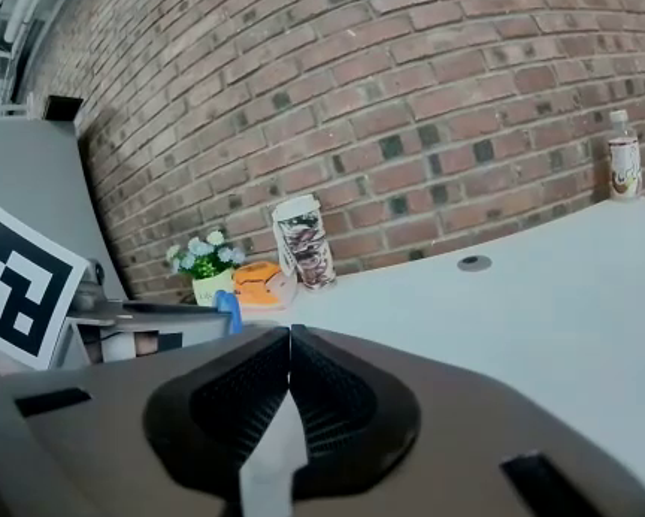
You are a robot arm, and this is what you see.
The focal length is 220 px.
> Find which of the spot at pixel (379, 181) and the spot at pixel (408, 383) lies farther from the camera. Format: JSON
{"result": "spot at pixel (379, 181)"}
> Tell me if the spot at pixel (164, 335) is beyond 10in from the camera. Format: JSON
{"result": false}
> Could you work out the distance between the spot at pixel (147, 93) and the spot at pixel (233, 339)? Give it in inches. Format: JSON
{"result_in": 29.5}
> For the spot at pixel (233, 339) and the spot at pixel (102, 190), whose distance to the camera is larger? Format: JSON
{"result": "spot at pixel (102, 190)"}
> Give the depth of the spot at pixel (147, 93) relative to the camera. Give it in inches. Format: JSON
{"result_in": 16.4}
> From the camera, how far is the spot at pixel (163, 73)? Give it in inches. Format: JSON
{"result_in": 15.3}
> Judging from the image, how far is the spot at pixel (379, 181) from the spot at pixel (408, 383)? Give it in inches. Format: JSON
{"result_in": 16.2}
